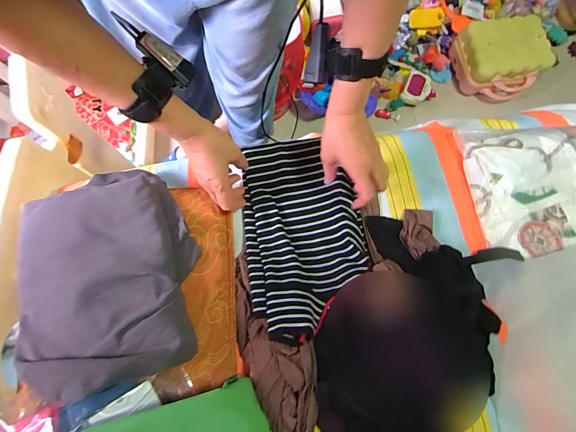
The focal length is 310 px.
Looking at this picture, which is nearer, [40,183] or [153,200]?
[153,200]

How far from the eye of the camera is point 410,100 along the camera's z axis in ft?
3.90

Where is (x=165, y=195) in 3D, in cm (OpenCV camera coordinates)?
(-19.2, -3.2, 49.0)

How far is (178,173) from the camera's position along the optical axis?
55.3 centimetres

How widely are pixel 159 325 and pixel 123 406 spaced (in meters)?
0.10

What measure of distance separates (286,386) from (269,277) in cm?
15.0

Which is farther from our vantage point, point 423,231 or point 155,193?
point 423,231

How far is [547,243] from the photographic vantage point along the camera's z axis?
537 mm

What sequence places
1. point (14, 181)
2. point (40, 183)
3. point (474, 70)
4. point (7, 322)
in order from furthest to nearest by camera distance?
1. point (474, 70)
2. point (40, 183)
3. point (14, 181)
4. point (7, 322)

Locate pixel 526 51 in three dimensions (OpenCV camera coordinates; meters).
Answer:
(0.879, -0.606, 1.147)

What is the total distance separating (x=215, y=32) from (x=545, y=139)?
621mm

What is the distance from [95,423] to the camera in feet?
1.17

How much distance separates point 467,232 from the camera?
548 millimetres

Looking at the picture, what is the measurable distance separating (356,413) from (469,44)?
130.5cm

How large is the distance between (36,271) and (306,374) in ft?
1.32

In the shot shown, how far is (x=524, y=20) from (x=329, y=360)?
4.897ft

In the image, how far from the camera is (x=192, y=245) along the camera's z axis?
474mm

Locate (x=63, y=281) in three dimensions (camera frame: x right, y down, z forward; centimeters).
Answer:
(-30.0, 8.7, 41.5)

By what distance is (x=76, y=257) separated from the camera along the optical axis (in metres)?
0.42

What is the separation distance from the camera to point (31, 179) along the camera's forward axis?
54.4cm

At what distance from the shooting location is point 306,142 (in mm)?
533

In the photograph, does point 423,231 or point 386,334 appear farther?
point 423,231

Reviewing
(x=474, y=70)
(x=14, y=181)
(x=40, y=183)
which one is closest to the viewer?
(x=14, y=181)
